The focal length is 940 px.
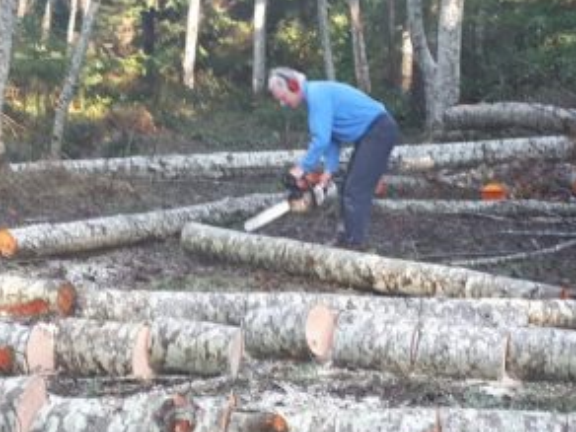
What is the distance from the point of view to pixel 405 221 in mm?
10311

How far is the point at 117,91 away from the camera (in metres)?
22.6

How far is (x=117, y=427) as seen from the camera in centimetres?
473

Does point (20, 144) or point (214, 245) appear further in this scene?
point (20, 144)

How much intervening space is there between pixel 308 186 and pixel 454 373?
2.92 metres

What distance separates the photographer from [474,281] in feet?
24.1

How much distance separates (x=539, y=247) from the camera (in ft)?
29.8

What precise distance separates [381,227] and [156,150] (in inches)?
269

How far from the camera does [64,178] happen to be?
12.3 meters

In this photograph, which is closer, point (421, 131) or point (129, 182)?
point (129, 182)

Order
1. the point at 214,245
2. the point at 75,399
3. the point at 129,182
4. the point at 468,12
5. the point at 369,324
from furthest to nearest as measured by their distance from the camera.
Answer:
the point at 468,12
the point at 129,182
the point at 214,245
the point at 369,324
the point at 75,399

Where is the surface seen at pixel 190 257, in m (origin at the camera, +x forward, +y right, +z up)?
(9.01, -0.95, -0.40)

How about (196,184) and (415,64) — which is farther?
(415,64)

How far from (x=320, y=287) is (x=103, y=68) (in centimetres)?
1606

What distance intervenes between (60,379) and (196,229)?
3.32 metres

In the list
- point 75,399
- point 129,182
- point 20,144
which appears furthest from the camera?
point 20,144

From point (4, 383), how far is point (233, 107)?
694 inches

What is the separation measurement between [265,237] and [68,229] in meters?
1.98

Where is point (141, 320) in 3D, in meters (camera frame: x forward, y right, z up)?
(6.74, -1.07, -0.76)

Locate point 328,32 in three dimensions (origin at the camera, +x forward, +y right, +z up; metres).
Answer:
(21.60, 0.87, 4.15)

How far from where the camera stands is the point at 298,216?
34.7ft

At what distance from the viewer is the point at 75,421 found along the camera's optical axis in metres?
4.78

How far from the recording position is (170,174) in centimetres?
1336
